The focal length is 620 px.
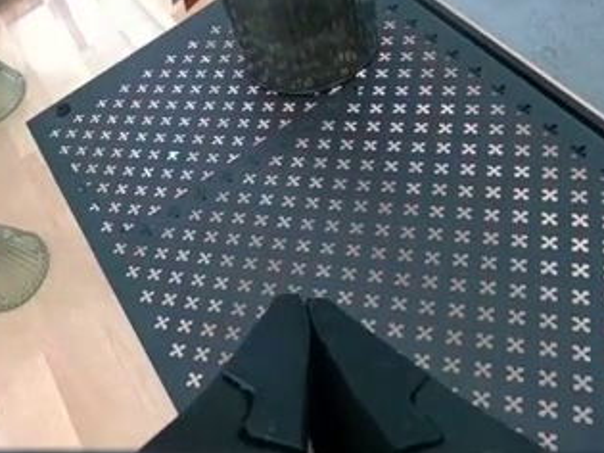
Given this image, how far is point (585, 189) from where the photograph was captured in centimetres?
27.0

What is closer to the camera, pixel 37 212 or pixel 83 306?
pixel 83 306

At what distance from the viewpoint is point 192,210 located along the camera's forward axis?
0.30 meters

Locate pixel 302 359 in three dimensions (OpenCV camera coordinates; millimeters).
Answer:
(0, 17, 80)

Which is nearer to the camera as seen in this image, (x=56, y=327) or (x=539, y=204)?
(x=539, y=204)

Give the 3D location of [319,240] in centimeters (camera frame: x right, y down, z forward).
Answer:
(0.7, 0.6, 28.3)

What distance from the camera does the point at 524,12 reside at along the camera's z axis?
62.71 inches

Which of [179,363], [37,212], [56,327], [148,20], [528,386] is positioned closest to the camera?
[528,386]

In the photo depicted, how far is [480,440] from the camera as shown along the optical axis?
0.06 metres

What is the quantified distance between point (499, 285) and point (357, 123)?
0.10 metres

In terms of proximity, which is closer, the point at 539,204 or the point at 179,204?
the point at 539,204

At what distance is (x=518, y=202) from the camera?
10.76 inches

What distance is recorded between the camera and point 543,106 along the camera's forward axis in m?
0.29

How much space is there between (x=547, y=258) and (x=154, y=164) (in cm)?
19.3

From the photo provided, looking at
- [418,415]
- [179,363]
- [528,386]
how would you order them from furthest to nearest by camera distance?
[179,363] > [528,386] > [418,415]

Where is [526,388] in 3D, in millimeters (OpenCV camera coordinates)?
(82, 59, 236)

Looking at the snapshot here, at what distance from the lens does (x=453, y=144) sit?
294 millimetres

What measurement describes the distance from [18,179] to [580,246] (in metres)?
0.45

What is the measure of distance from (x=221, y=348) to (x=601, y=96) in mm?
1392

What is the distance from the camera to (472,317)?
0.829ft

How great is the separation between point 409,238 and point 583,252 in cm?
6.8

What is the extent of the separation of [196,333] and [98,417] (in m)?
0.18

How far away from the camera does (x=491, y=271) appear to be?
261mm
